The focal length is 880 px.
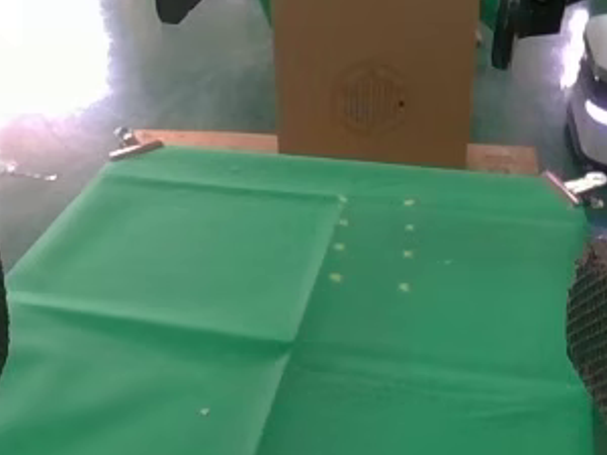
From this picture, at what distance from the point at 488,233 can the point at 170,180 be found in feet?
1.201

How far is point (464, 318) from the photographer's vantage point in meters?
0.868

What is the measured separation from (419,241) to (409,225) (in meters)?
0.031

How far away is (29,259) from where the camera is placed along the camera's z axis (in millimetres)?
889

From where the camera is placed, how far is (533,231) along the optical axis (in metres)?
0.997

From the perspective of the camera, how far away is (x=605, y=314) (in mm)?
146

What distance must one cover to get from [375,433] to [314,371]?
0.084m

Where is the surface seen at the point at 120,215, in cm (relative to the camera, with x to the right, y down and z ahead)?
(-20.5, -1.4, 96.6)

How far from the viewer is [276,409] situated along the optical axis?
0.748m

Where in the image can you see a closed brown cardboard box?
[375,59]

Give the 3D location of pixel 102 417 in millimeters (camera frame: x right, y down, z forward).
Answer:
(-168, 158, 721)

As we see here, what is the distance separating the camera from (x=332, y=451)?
715mm

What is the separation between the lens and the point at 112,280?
0.871 meters

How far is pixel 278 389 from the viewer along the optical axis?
76.6 centimetres

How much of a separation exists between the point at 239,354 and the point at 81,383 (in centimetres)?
14.3
